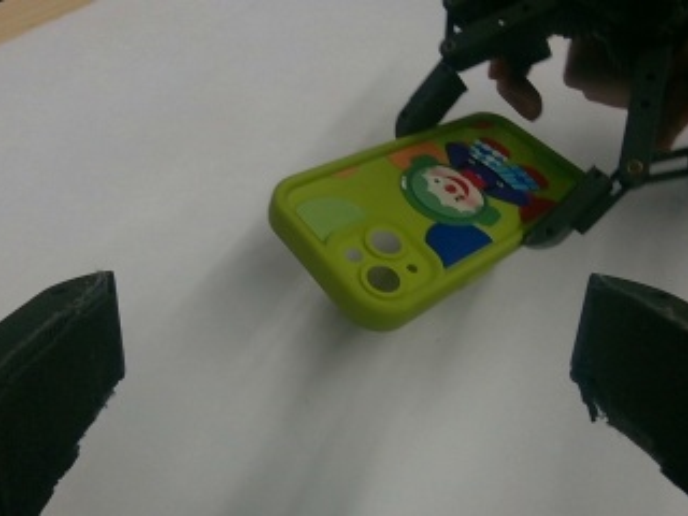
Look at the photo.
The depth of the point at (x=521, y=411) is 22 centimeters.
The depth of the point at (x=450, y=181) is 21 centimeters.
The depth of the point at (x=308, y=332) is 22 centimeters.
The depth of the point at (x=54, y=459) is 6 centimeters.
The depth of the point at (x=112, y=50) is 34 centimeters.
